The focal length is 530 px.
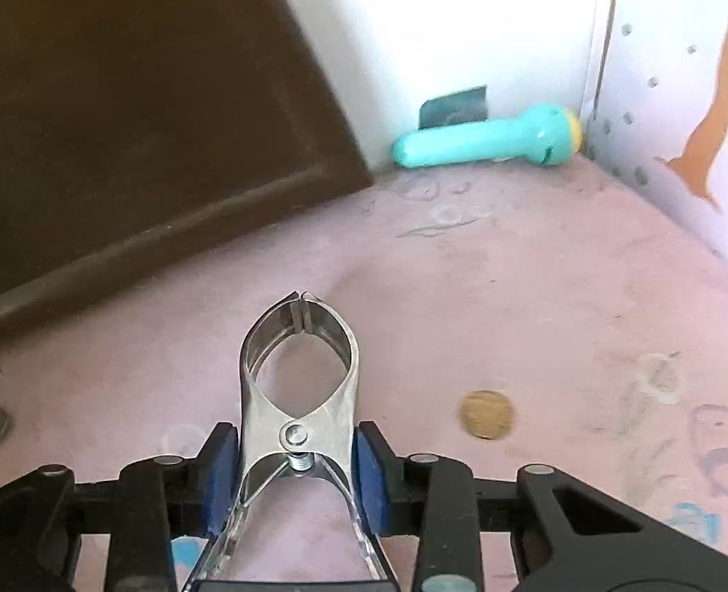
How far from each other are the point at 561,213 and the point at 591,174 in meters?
0.053

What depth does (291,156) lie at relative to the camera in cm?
22.0

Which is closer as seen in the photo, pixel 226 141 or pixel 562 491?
pixel 562 491

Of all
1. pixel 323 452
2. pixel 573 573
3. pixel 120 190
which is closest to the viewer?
pixel 573 573

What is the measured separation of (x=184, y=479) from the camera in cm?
9.5

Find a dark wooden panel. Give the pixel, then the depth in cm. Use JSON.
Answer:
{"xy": [18, 87], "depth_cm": 13.8}

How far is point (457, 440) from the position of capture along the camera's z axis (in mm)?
172

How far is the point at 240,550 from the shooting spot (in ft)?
0.468

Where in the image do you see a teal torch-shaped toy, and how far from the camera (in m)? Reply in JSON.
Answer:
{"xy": [487, 142], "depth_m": 0.281}

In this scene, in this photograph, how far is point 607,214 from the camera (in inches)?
10.34

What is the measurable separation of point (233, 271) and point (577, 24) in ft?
0.920

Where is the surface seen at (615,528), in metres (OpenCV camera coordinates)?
(0.044, 0.038, 0.076)

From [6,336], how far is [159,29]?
0.462 feet

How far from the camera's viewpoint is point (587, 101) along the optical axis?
341 mm

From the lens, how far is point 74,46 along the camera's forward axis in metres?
0.142

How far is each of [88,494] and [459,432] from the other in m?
0.124

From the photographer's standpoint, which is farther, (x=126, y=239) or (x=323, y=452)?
(x=126, y=239)

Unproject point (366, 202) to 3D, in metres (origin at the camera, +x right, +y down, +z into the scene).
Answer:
(0.002, -0.047, 0.266)

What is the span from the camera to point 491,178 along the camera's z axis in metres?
0.283

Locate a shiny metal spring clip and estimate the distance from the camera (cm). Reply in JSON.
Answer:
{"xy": [300, 373], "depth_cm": 19.1}
